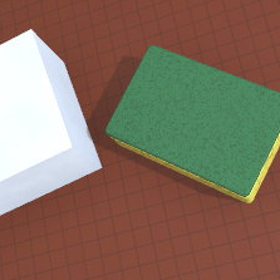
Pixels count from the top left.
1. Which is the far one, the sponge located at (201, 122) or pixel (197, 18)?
pixel (197, 18)
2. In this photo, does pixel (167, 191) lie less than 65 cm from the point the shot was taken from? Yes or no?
yes
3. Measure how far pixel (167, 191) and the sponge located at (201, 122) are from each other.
5.6 cm
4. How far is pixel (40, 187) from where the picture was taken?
36.6 cm
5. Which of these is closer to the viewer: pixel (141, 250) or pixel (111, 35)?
pixel (141, 250)
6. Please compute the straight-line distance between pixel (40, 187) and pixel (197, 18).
17.1 cm
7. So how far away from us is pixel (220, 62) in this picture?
37.1 cm
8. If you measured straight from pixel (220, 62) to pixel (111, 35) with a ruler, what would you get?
9.1 cm
